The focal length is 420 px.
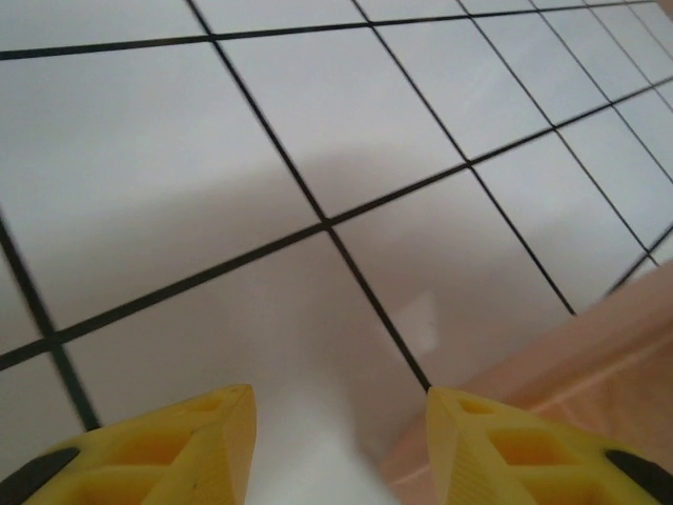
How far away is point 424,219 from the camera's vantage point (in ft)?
0.63

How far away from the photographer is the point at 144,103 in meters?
0.16

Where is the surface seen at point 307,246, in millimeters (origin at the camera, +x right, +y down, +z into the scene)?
(-10, -3, 161)

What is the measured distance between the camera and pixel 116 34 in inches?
6.47

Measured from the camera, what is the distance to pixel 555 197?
0.804 ft

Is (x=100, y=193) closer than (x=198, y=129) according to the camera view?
Yes

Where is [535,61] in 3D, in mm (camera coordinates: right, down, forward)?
(150, -144, 307)

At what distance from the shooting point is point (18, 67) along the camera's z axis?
142 millimetres

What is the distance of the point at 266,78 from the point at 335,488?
167mm

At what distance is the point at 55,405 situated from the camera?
10.9 cm

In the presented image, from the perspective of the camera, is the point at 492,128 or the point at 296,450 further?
the point at 492,128

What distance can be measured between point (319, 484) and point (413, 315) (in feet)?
0.24

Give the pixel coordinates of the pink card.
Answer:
(589, 368)

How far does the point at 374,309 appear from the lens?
0.16 metres

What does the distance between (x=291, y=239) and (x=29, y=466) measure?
0.11 metres

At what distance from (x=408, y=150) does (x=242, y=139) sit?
0.276 ft

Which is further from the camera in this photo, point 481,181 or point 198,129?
point 481,181

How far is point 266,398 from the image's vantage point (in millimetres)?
132
